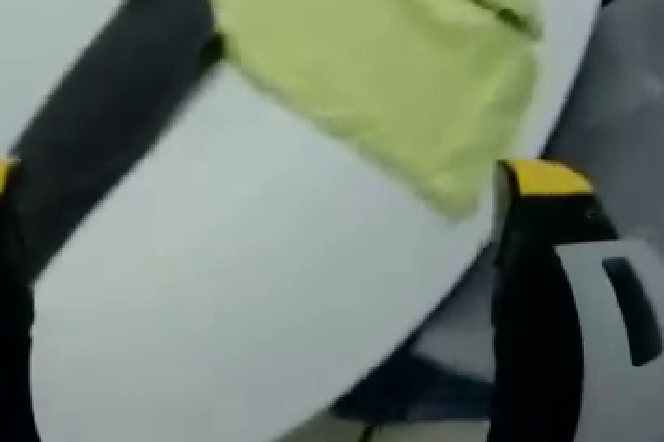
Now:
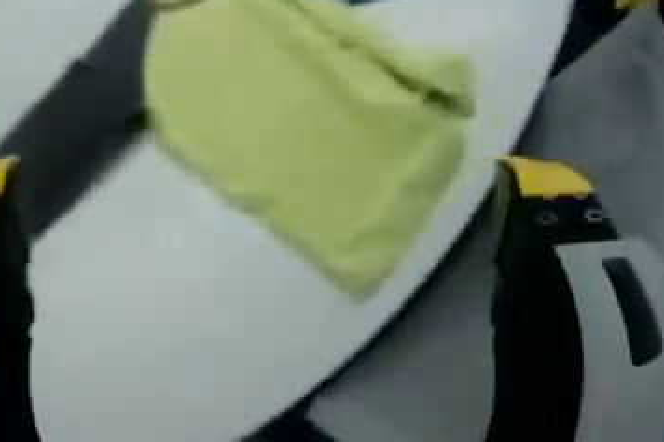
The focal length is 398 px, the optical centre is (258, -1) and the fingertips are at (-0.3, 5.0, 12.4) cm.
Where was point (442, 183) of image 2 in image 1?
[523, 104]
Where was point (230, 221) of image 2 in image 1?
[318, 146]
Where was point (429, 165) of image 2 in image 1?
[510, 85]
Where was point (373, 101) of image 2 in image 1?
[450, 21]
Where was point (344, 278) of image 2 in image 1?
[441, 200]
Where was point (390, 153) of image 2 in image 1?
[471, 74]
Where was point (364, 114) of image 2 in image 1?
[442, 34]
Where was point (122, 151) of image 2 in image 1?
[200, 81]
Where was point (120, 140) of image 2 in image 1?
[196, 70]
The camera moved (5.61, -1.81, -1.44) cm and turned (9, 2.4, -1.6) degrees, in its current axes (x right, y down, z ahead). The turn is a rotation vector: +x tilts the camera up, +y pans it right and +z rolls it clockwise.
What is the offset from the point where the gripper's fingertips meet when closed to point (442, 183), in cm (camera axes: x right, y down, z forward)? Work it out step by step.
Match in image 1: (523, 104)
Lens distortion: too large to triangulate
Depth ≈ 28.8 cm
Right of the camera ≈ 15.8 cm
Down from the camera ≈ 15.8 cm
Offset = (right, down, depth) - fingertips = (15.8, 15.8, 28.8) - (-0.3, 5.0, 12.4) = (16.1, 10.8, 16.4) cm
Is that point where the fingertips would close? no
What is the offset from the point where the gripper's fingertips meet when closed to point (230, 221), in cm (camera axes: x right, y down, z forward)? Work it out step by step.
Match in image 1: (318, 146)
Lens distortion: too large to triangulate
Depth ≈ 27.3 cm
Right of the camera ≈ -2.2 cm
Down from the camera ≈ 17.1 cm
Offset = (right, down, depth) - fingertips = (-2.2, 17.1, 27.3) - (-0.3, 5.0, 12.4) = (-1.9, 12.1, 14.9) cm
Is that point where the fingertips would close? no
